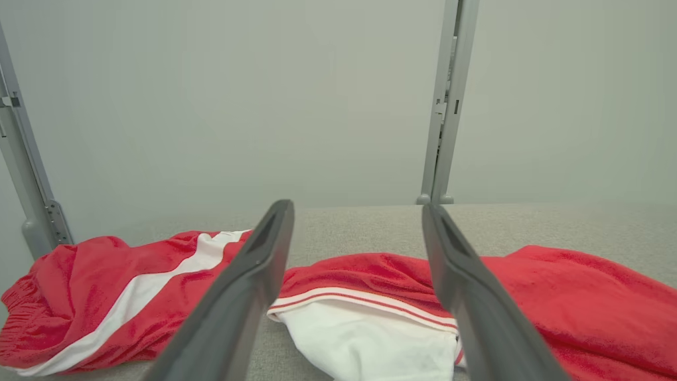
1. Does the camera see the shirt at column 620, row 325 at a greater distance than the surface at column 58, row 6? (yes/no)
no
